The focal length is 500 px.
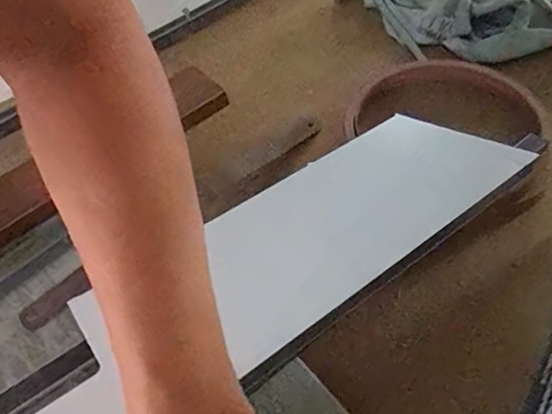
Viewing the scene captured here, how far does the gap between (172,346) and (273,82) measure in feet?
1.326

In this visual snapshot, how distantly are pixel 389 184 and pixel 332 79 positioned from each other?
0.535 ft

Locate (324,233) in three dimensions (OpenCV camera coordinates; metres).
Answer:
(0.052, 0.028, 0.525)

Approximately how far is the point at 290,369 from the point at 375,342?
2.69 inches

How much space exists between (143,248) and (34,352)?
175 mm

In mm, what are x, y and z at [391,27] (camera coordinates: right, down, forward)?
(135, -210, 570)

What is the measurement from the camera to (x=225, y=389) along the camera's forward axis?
23.8 cm

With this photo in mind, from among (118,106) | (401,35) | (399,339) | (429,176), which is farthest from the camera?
(401,35)

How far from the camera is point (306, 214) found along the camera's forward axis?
52.7cm

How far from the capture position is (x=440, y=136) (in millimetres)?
424

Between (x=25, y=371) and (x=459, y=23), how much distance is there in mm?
515

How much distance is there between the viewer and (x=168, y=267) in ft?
0.785

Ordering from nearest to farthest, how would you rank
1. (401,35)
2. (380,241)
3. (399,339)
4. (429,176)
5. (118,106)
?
1. (118,106)
2. (399,339)
3. (429,176)
4. (380,241)
5. (401,35)

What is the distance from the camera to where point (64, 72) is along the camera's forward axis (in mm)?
240

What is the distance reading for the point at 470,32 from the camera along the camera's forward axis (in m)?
0.528

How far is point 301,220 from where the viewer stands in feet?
1.752

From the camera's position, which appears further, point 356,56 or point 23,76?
point 356,56

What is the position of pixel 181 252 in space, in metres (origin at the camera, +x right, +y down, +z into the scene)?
(-0.045, 0.022, 0.243)

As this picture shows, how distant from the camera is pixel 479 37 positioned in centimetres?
52.3

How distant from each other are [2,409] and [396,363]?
0.861 feet

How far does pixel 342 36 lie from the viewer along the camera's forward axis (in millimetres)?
594

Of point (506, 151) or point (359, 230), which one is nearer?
point (506, 151)
